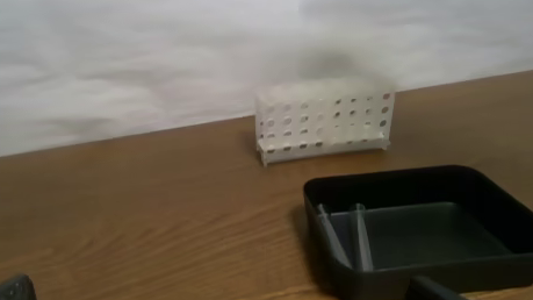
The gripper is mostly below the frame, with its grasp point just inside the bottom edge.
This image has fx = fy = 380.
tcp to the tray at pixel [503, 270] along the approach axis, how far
~0.159 m
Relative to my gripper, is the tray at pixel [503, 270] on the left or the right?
right
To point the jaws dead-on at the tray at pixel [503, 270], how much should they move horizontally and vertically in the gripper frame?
right: 0.220 m, then down: 0.132 m
